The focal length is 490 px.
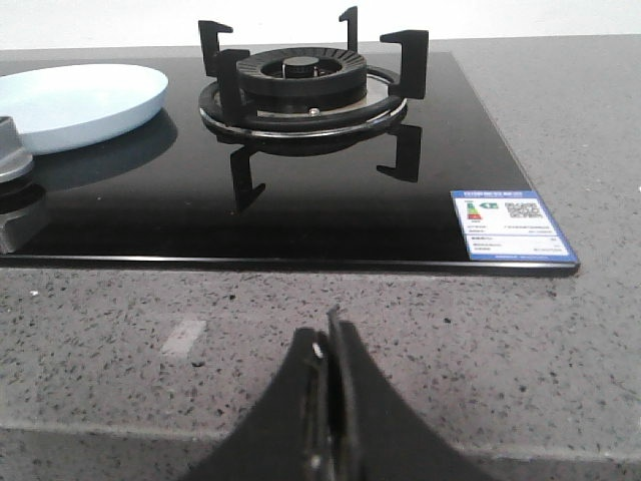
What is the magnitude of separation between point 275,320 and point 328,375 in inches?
4.56

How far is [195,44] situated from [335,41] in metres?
0.20

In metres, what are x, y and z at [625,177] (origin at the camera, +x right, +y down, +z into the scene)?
(0.186, -0.031, 0.301)

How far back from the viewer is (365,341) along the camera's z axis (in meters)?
0.19

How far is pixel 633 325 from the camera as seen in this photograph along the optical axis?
0.20 m

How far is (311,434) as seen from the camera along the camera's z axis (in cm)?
7.2

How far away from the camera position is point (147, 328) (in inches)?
7.99

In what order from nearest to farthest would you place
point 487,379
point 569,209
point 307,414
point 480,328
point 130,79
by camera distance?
point 307,414 < point 487,379 < point 480,328 < point 569,209 < point 130,79

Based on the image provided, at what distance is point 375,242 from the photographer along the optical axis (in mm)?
239

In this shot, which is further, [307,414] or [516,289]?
[516,289]

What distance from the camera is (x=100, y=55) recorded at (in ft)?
2.17

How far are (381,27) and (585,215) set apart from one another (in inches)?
18.97

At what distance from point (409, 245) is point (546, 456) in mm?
108

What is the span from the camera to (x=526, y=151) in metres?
0.34

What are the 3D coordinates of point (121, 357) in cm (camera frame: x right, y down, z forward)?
(-7.5, 4.9, 19.0)

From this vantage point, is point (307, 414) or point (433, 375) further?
point (433, 375)

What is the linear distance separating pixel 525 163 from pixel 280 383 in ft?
0.94

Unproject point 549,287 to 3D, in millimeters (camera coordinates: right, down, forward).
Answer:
(101, 25, 216)

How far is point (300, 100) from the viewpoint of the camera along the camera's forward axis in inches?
14.82

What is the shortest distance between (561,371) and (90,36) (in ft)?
2.40

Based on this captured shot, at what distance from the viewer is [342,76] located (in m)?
0.38

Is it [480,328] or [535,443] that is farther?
[480,328]

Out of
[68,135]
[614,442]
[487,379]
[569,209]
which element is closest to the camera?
[614,442]
